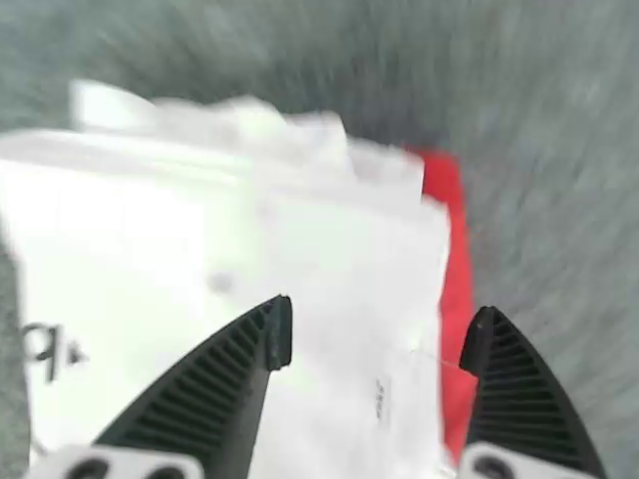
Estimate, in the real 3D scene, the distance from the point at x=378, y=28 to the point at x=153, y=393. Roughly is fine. about 20 cm
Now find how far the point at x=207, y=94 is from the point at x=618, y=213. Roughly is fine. about 21 cm
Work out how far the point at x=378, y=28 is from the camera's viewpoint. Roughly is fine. about 23 cm
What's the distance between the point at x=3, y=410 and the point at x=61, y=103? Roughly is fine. about 15 cm
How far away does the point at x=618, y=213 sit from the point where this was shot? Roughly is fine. about 23 cm
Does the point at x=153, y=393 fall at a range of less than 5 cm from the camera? no
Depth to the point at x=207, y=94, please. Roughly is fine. about 22 cm
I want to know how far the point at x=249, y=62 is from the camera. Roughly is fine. about 22 cm
